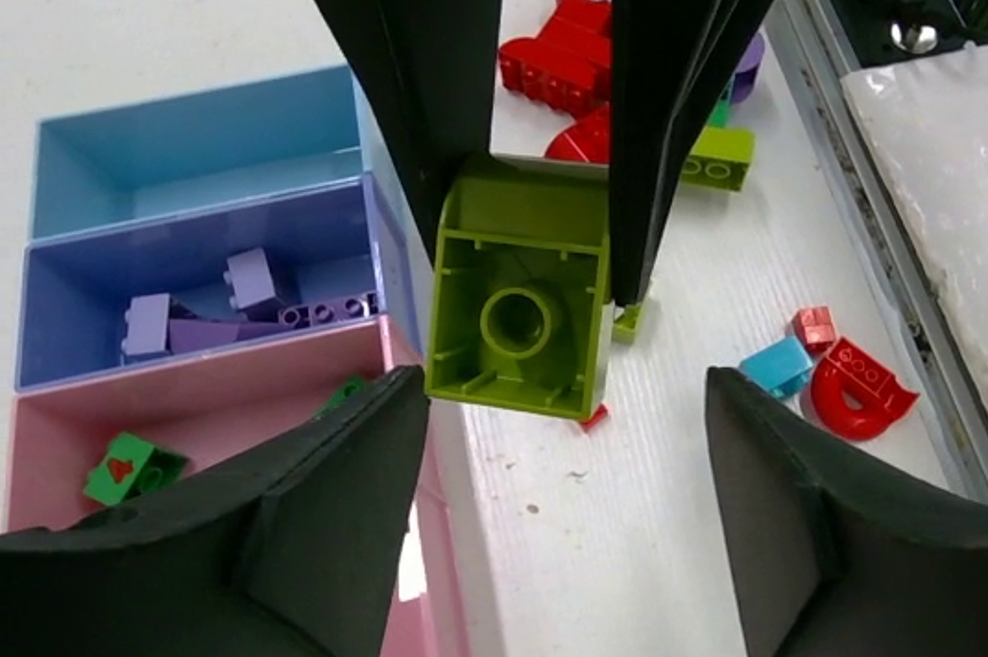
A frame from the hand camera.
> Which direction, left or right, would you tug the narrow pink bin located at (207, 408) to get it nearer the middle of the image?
right
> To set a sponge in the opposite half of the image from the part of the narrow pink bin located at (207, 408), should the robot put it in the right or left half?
right
